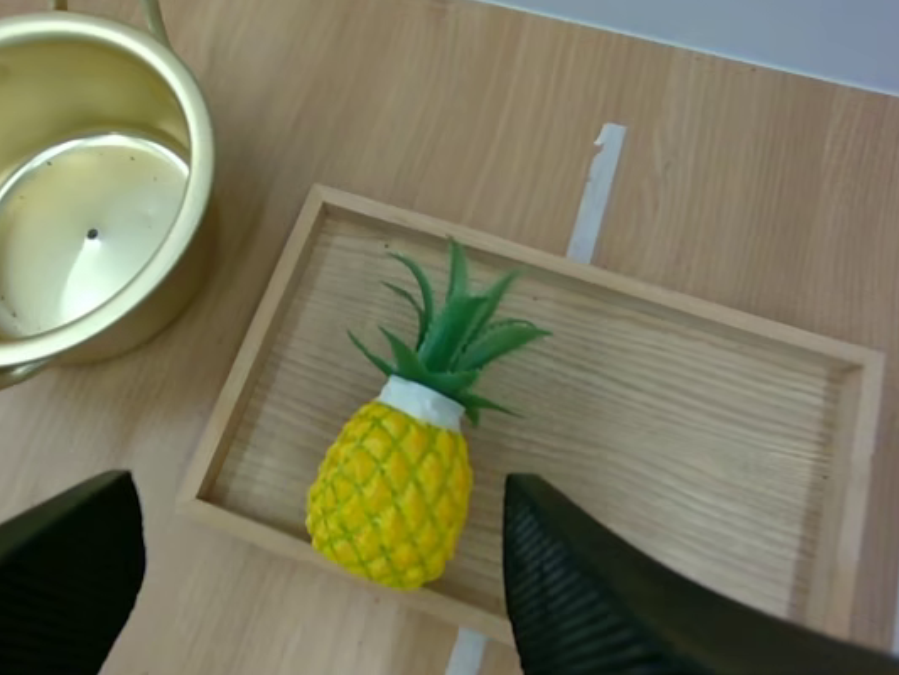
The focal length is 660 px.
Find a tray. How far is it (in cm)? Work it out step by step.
Pixel: (694, 421)
Edges: (237, 360), (859, 550)
Size in the image = √((859 - 237)² + (550 - 360)²) = 650 px
Actual size ≈ 26.1 cm
Depth = focal length · actual size / size in the image = 660 · 26.1 / 650 = 26.5 cm
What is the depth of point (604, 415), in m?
0.28
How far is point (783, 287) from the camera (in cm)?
30.7
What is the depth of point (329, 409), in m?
0.29
